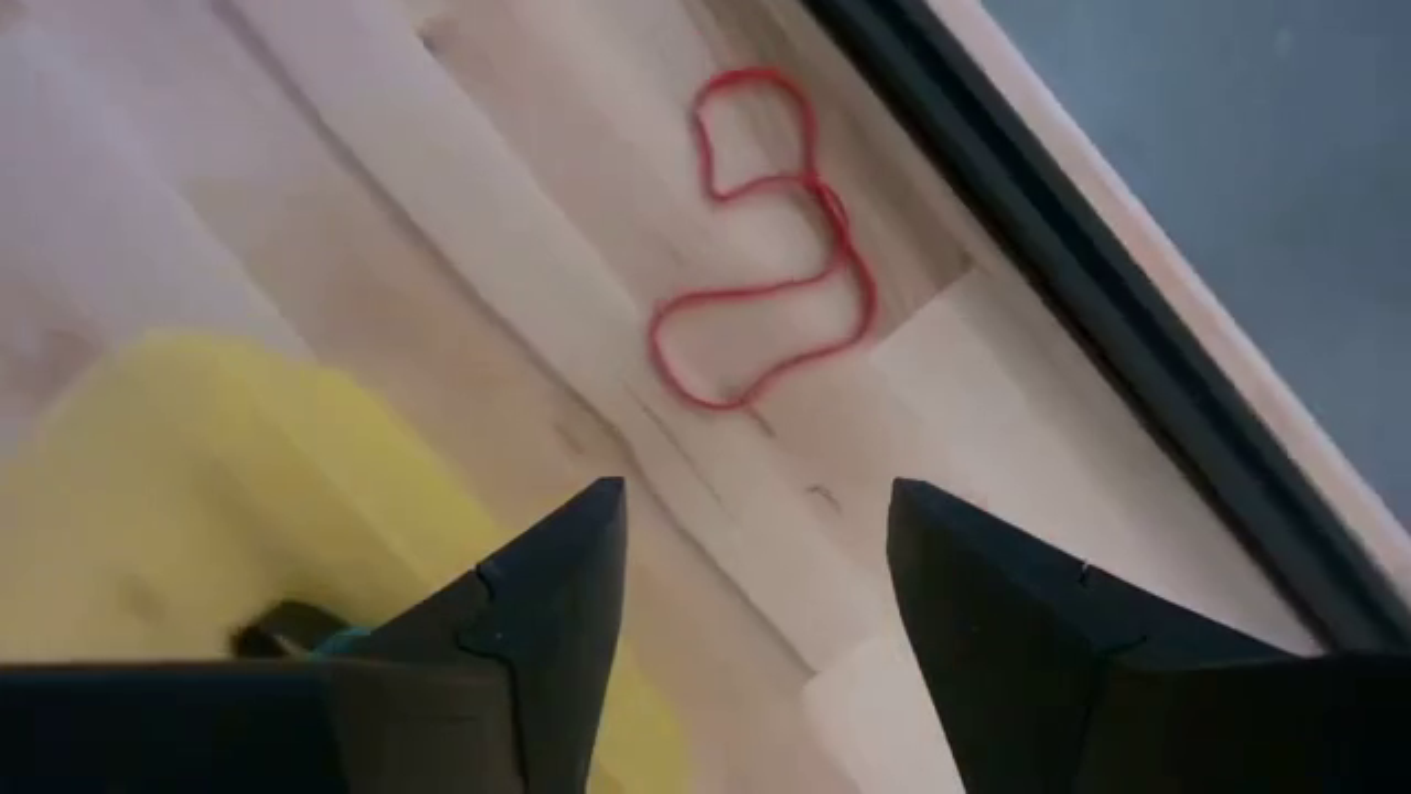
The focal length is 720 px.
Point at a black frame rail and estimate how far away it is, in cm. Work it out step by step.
Position in the image: (953, 111)
Edges: (1081, 343), (1151, 286)
Size in pixels = √((1151 − 1081)² + (343 − 286)²) = 90 px
Actual size ≈ 2.5 cm
Depth = focal length × actual size ÷ size in pixels = 720 × 2.5 ÷ 90 = 20.0 cm
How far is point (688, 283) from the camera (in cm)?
22.1
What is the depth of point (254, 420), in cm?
22.3
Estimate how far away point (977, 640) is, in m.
0.079
